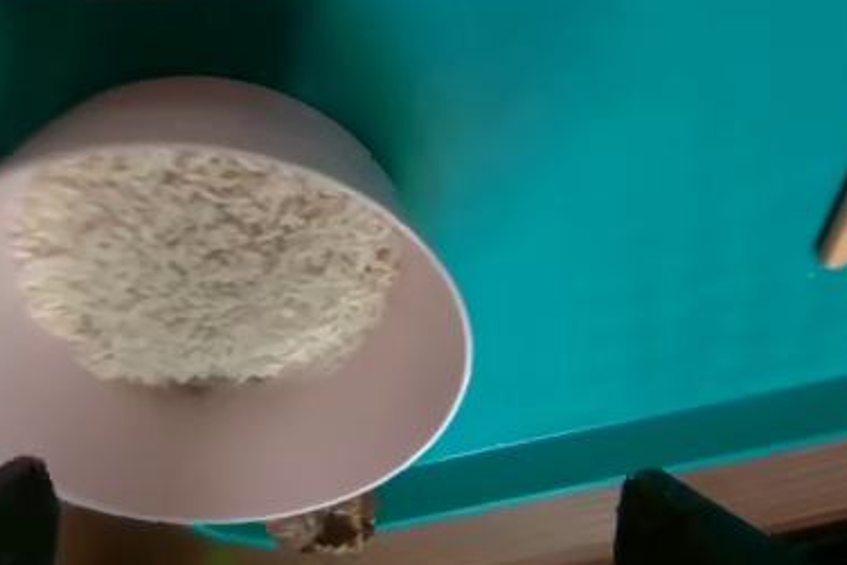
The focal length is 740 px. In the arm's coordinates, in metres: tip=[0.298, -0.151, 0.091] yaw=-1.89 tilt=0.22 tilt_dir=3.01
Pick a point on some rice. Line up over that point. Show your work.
Rice: at (206, 257)
Going straight down, the gripper lands at: (321, 131)
Error right in the image ≈ -0.027 m
Error up in the image ≈ -0.026 m
Image right, in the arm's axes = (cos(yaw), sin(yaw)) = (cos(-1.89), sin(-1.89)) = (-0.314, -0.949)
Image up, in the arm's axes = (-sin(yaw), cos(yaw)) = (0.949, -0.314)
Move = error right × image right + error up × image up = -0.027 × (-0.314, -0.949) + (-0.026) × (0.949, -0.314) = (-0.016, 0.034) m
New position = tip + move = (0.298, -0.151) + (-0.016, 0.034) = (0.282, -0.117) m
Length of the move = √((-0.016)² + 0.034²) = 0.038 m
Lined up already (within 0.02 m)? 0.038 ≥ 0.02, so no
